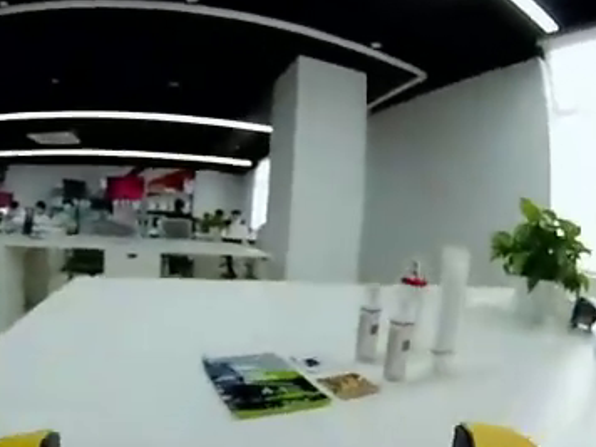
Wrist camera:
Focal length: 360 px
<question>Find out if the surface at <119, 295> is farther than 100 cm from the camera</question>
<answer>No.</answer>
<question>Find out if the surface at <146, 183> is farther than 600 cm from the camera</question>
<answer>No.</answer>
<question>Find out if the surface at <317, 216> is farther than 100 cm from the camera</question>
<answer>Yes.</answer>
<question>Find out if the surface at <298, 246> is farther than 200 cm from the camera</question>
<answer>Yes.</answer>
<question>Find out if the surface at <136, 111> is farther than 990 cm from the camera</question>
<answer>No.</answer>
